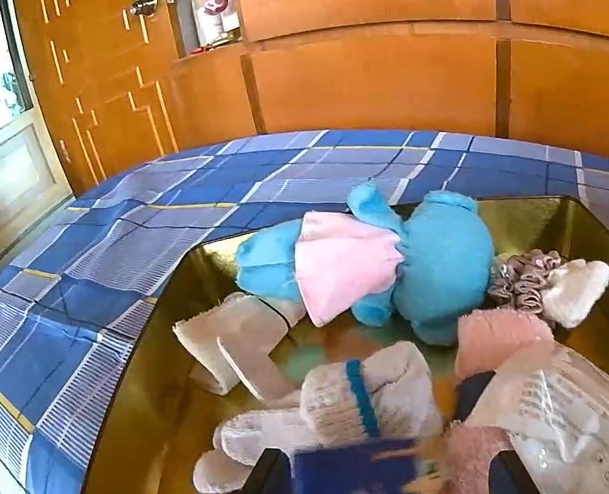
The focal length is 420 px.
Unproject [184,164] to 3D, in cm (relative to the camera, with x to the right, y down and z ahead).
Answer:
(-20.4, -14.5, 67.3)

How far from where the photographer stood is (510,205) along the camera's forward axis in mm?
257

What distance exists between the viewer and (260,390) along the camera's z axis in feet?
0.620

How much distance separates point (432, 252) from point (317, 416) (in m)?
0.116

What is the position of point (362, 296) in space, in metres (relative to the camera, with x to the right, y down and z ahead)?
(0.033, 0.028, 0.230)

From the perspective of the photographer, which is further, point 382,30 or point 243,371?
point 382,30

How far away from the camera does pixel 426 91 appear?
20.82 inches

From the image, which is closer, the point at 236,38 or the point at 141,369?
the point at 141,369

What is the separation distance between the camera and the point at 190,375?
0.251 meters

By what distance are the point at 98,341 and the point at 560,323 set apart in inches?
13.28

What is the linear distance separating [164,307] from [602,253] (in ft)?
0.898

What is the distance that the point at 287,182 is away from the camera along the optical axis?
0.475 metres

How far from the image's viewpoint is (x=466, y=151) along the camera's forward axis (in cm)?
46.0

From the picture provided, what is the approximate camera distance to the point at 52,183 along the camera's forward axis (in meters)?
3.111

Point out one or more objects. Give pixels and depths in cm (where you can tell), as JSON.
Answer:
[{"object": "pink cloth", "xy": [500, 336], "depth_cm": 17.8}, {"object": "grey scrunchie", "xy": [523, 280], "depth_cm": 20.3}, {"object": "clear plastic bag", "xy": [586, 435]}, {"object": "pink dress", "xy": [344, 264], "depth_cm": 22.7}]

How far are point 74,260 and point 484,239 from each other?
476mm

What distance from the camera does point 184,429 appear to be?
220 mm

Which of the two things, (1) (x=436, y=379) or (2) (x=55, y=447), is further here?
(2) (x=55, y=447)
